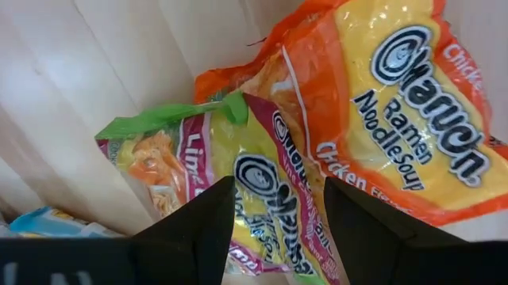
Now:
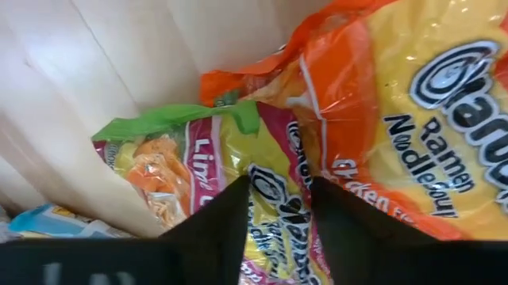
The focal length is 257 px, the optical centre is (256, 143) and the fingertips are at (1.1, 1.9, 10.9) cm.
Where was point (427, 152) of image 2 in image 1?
[392, 128]
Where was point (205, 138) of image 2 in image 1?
[196, 133]
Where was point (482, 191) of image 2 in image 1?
[439, 161]
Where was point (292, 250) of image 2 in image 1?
[283, 236]
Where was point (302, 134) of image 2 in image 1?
[287, 121]
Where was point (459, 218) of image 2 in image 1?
[425, 189]
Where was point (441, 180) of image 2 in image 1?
[407, 152]
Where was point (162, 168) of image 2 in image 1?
[158, 162]
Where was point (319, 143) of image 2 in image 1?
[302, 128]
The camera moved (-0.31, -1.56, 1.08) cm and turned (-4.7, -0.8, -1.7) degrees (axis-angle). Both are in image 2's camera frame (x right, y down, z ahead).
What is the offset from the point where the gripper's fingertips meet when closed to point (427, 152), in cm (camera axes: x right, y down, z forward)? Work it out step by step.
Same point in image 1: (392, 128)
Lens distortion: small
Without the rotation = (392, 128) rotated by (4.7, 0.8, 1.7) degrees = (398, 111)
Disparity in y = 111 - 152 = -41 px
Pixels from centre = 111 - 143 = -32 px
Depth = (focal length × move down - pixels from centre × move ahead) / disparity = (257 × (-1.56) - (-32) × 1.08) / (-41) = (-400.92 - (-34.56)) / (-41) = -366.36 / (-41) = 8.9 cm
Right of the camera = (x - centre x) × depth / focal length = (427 - 256) × 8.9 / 257 = 5.9 cm
Down from the camera = (y - centre y) × depth / focal length = (152 - 143) × 8.9 / 257 = 0.3 cm
Offset = (right, down, depth) - fingertips = (5.9, 0.3, 8.9) - (1.1, 1.9, 10.9) = (4.8, -1.6, -2.0) cm
Would closing now pinch that exact spot? no
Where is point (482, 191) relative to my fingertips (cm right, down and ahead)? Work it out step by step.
Same point in image 1: (439, 161)
Lens distortion: small
Without the rotation = (439, 161) rotated by (4.7, 0.8, 1.7) degrees = (444, 145)
Disparity in y = 145 - 191 = -46 px
Pixels from centre = 145 - 143 = 2 px
Depth = (focal length × move down - pixels from centre × move ahead) / disparity = (257 × (-1.56) - 2 × 1.08) / (-46) = (-400.92 - 2.16) / (-46) = -403.08 / (-46) = 8.8 cm
Right of the camera = (x - centre x) × depth / focal length = (482 - 256) × 8.8 / 257 = 7.7 cm
Down from the camera = (y - centre y) × depth / focal length = (191 - 143) × 8.8 / 257 = 1.6 cm
Offset = (right, down, depth) - fingertips = (7.7, 1.6, 8.8) - (1.1, 1.9, 10.9) = (6.6, -0.3, -2.1) cm
Would closing now pinch that exact spot? no
